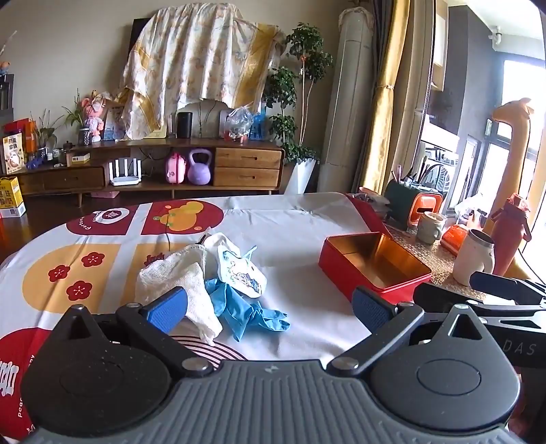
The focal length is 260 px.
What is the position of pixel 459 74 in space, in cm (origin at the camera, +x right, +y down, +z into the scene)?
(183.9, -147.8, 163.3)

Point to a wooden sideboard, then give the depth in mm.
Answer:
(171,167), 1629 mm

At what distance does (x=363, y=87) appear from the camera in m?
1.60

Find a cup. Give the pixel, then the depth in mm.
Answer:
(430, 227), 654 mm

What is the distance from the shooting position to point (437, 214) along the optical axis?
697mm

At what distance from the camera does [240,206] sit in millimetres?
736

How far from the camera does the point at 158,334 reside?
7.0 cm

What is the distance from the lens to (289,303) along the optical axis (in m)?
0.40

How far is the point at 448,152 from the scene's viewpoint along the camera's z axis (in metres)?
1.85

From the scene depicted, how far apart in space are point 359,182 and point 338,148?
312mm

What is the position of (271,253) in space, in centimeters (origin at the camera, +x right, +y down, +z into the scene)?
(0.3, 5.5, 53.5)

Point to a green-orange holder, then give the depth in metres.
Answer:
(415, 202), 0.685 metres

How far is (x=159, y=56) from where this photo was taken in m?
1.40

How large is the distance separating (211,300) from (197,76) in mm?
1761

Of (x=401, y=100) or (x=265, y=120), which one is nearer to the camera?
(x=401, y=100)

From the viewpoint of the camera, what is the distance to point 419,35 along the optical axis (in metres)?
1.24

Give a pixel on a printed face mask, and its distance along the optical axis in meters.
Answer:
(241, 272), 0.406 meters

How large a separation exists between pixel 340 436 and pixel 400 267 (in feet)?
1.80

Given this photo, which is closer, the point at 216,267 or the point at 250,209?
the point at 216,267

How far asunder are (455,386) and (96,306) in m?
0.43

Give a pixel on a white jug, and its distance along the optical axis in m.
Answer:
(474, 256), 0.453 m

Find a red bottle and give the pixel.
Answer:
(512, 232)

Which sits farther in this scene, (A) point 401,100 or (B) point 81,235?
(A) point 401,100
